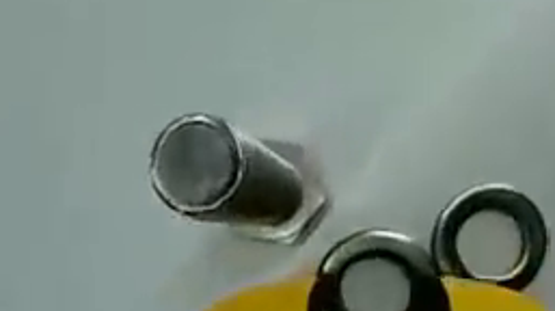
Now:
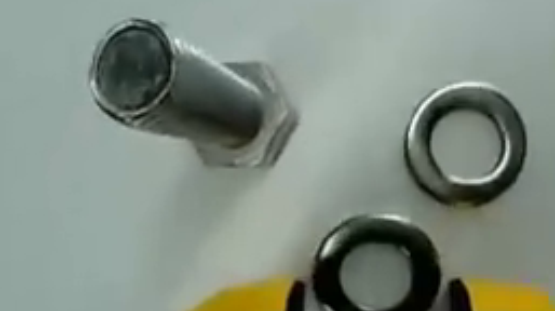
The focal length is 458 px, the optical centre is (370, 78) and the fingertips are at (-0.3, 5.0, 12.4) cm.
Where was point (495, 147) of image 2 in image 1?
[517, 247]
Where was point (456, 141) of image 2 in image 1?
[482, 239]
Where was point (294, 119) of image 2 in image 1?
[329, 203]
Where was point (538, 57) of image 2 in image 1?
out of view
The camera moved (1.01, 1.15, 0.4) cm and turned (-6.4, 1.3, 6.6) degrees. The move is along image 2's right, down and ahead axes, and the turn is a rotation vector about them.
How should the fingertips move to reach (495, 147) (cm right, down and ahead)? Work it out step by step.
In image 1: (517, 247)
Lens distortion: too large to triangulate
Estimated depth: about 13.0 cm
Right of the camera: about 3.7 cm
Down from the camera: about 2.0 cm
Offset = (right, down, depth) - fingertips = (3.7, 2.0, 13.0) - (-0.3, 5.0, 12.4) = (4.0, -3.0, 0.6) cm
If I closed now, would that point be between the fingertips? no
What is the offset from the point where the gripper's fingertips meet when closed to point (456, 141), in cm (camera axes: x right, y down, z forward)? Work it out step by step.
In image 1: (482, 239)
Lens distortion: too large to triangulate
Estimated depth: about 13.1 cm
Right of the camera = (x - centre x) * depth / focal length = (456 - 370) * 13.1 / 458 = 2.5 cm
Down from the camera = (y - centre y) * depth / focal length = (141 - 78) * 13.1 / 458 = 1.8 cm
Offset = (right, down, depth) - fingertips = (2.5, 1.8, 13.1) - (-0.3, 5.0, 12.4) = (2.8, -3.2, 0.7) cm
If I closed now, would that point be between the fingertips? no
